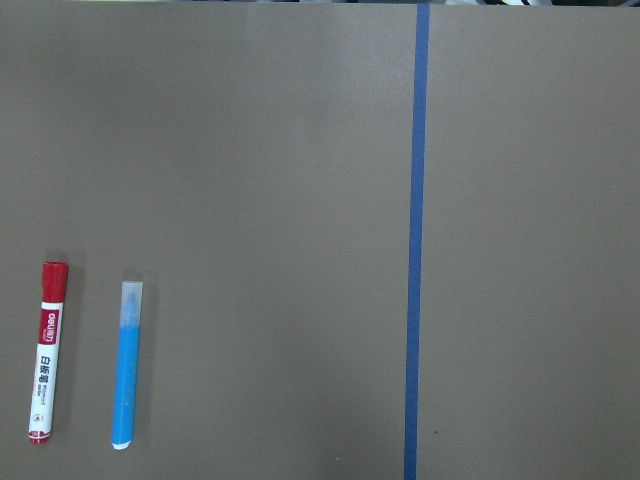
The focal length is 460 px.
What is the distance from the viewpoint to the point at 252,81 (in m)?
0.37

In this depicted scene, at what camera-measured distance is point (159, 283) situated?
372 millimetres

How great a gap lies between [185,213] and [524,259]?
0.28 metres

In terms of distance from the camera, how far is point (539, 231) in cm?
37.3

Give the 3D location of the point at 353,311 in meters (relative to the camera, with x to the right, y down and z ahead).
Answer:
(0.027, 0.059, 0.373)

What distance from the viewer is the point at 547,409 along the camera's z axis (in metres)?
0.38

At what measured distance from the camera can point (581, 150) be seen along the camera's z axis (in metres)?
0.37

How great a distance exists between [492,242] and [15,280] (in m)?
0.39

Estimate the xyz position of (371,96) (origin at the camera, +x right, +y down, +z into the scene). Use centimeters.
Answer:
(4.1, -11.4, 36.9)

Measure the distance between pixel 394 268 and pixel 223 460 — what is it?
0.687 ft

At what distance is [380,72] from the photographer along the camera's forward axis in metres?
0.37

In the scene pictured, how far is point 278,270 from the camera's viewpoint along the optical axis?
1.221ft

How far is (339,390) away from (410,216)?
0.15m

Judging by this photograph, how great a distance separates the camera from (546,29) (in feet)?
1.21

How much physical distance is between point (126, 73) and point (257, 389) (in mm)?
274

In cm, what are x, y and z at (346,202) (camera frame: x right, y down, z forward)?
(2.1, -2.9, 37.1)

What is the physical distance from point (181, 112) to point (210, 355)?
0.20m

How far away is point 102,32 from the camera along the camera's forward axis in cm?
36.6
